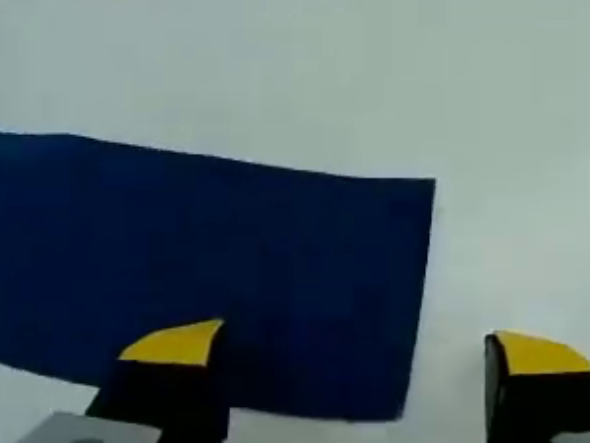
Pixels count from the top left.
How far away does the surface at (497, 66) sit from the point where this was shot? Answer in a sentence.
The scene depth at the surface at (497, 66) is 17.5 cm.

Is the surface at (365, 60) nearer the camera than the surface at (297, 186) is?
no

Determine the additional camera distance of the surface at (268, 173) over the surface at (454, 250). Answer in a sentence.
From the camera, the surface at (268, 173) is more distant than the surface at (454, 250) by 2.4 cm.

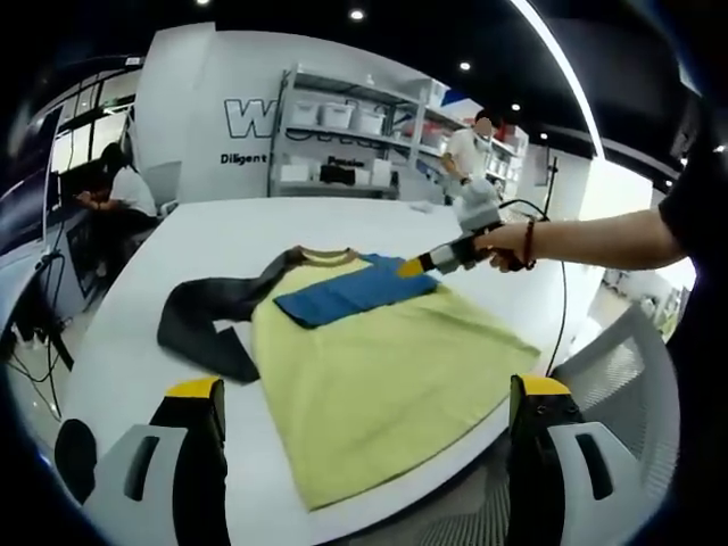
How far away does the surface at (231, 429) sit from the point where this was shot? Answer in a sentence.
The scene depth at the surface at (231, 429) is 15.8 cm.

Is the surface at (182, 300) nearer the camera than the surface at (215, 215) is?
yes

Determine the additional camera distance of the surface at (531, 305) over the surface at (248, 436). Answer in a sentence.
From the camera, the surface at (531, 305) is more distant than the surface at (248, 436) by 30.0 cm.

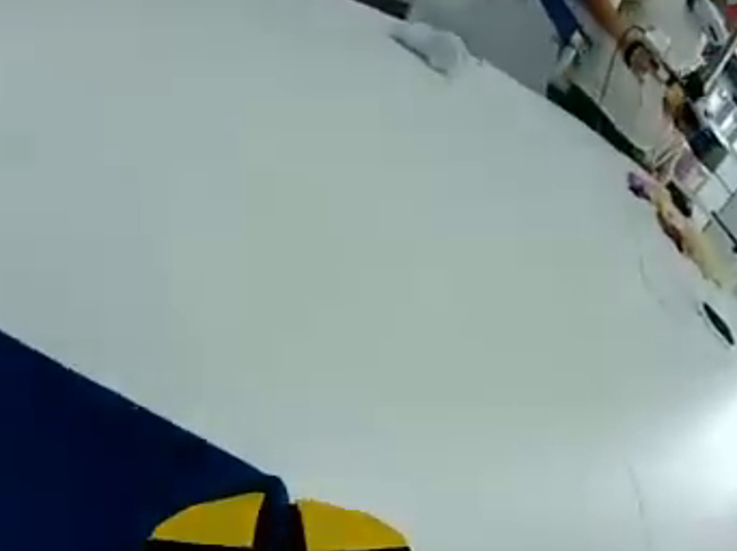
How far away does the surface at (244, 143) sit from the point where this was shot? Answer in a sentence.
The scene depth at the surface at (244, 143) is 26.8 cm.

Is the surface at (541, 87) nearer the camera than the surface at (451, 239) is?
no

